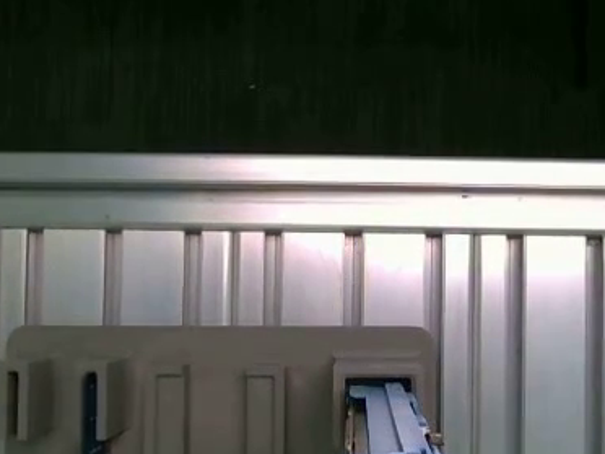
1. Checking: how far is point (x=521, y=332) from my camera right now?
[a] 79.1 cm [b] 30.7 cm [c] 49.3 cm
b
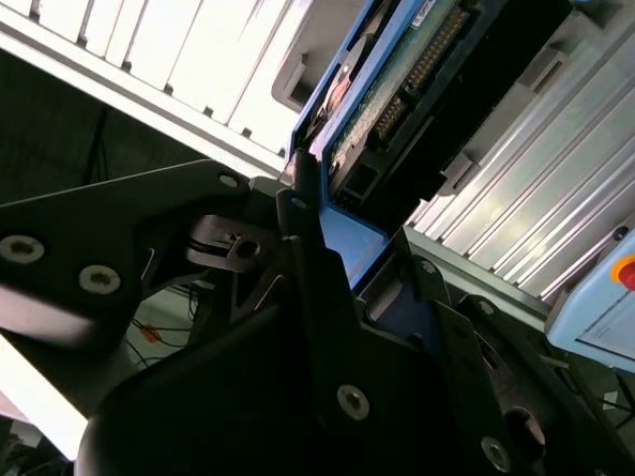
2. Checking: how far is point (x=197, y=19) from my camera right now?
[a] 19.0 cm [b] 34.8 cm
b
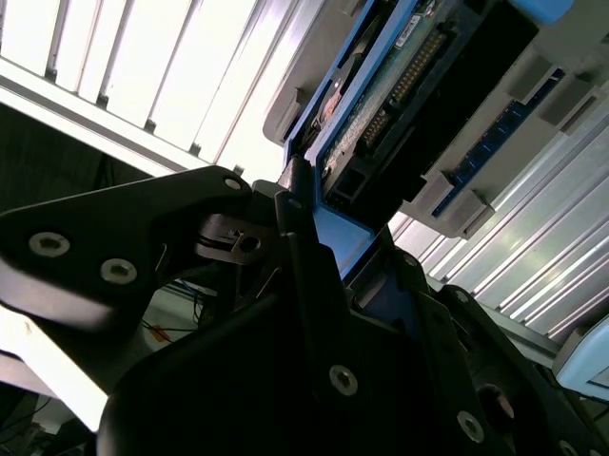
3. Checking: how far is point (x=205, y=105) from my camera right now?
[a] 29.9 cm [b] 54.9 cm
a
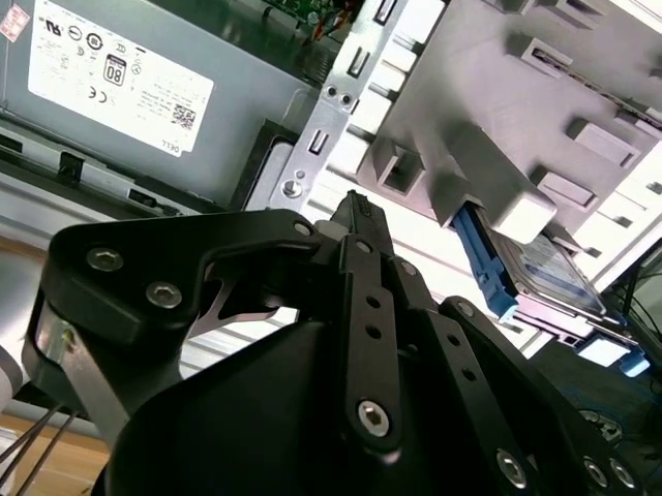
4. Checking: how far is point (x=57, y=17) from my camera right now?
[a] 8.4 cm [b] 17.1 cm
b
